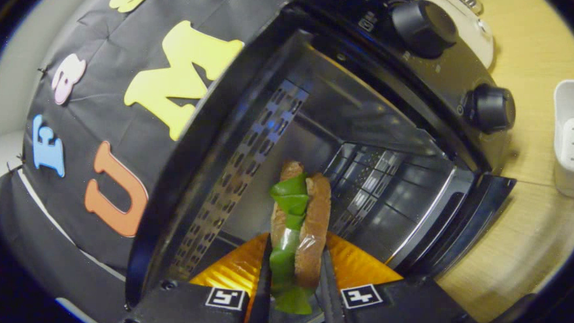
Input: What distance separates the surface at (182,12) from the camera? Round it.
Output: 0.47 m
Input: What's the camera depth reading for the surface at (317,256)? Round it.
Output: 0.11 m
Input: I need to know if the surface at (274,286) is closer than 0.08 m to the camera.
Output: no
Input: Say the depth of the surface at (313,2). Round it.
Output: 0.06 m
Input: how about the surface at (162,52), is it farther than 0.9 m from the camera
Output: no
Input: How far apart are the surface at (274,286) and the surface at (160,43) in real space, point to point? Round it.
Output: 0.76 m
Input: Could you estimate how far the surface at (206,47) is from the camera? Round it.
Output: 0.50 m
